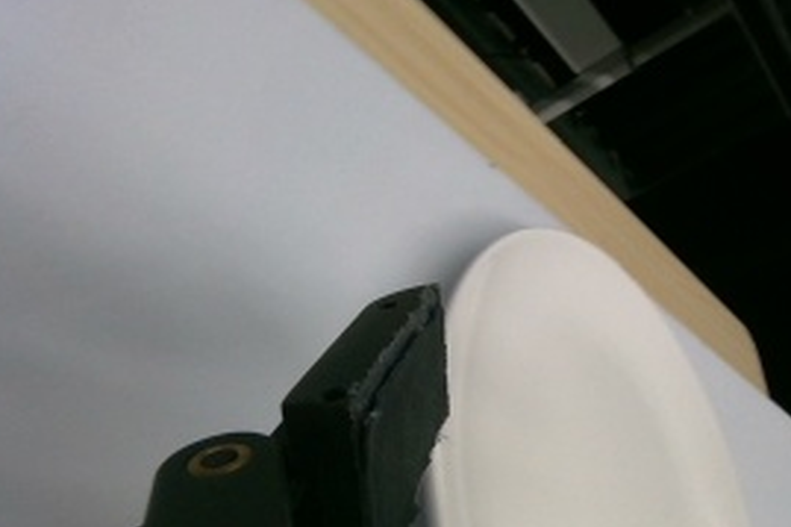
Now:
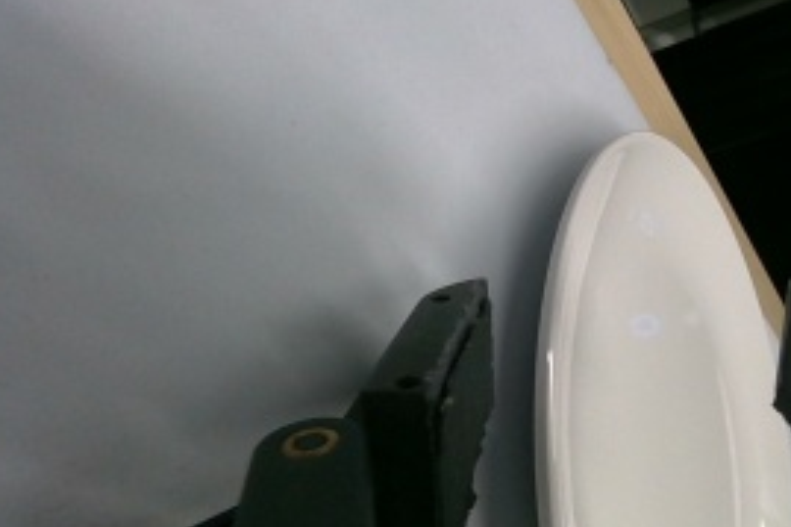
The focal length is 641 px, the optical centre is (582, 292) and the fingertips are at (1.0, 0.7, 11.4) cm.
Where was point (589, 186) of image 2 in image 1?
[467, 285]
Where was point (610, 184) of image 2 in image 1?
[483, 284]
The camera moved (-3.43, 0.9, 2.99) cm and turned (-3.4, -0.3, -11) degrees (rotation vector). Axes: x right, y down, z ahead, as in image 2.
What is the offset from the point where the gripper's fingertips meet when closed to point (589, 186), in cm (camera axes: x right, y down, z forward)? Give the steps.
Match in image 1: (467, 285)
Lens distortion: small
Corrected for the turn = (467, 285) rotated by (3.4, 0.3, 11) degrees = (477, 226)
Shift in x = 477 − 589 = -112 px
Pixels from centre = 477 − 582 = -105 px
Depth = (focal length × move right − pixels from centre × move ahead) / shift = (641 × (-3.43) − (-105) × 2.99) / (-112) = (-2198.63 − (-313.95)) / (-112) = -1884.68 / (-112) = 16.8 cm
Right of the camera = (x − centre x) × depth / focal length = (589 − 582) × 16.8 / 641 = 0.2 cm
Down from the camera = (y − centre y) × depth / focal length = (186 − 292) × 16.8 / 641 = -2.8 cm
From the fingertips = (right, down, depth) − fingertips = (0.2, -2.8, 16.8) − (1.0, 0.7, 11.4) = (-0.8, -3.5, 5.4) cm
Between the fingers? no
